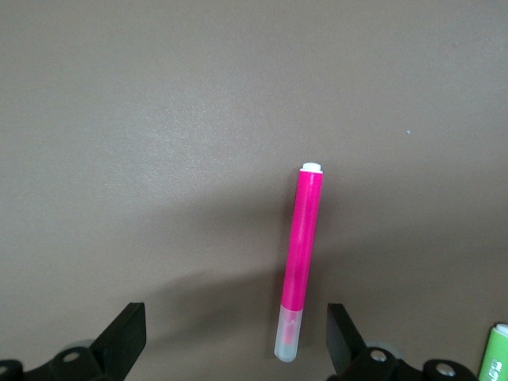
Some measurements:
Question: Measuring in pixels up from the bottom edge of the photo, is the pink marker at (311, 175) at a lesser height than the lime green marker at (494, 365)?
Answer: No

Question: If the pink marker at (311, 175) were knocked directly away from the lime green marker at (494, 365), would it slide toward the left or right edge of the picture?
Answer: Left

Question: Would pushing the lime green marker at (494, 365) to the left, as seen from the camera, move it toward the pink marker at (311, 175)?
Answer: Yes

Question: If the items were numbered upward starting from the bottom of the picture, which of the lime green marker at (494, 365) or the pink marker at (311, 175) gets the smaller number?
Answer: The lime green marker

